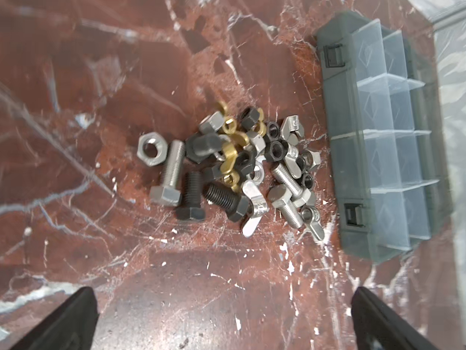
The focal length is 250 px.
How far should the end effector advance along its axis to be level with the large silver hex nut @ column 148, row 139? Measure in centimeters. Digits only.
12.7
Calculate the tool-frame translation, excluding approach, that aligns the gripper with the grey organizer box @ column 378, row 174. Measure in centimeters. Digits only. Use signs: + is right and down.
[+21.6, +9.0]
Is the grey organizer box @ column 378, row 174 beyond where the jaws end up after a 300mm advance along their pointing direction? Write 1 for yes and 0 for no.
0
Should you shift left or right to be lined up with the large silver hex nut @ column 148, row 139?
left
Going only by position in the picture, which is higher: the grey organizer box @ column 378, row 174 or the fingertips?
the grey organizer box @ column 378, row 174
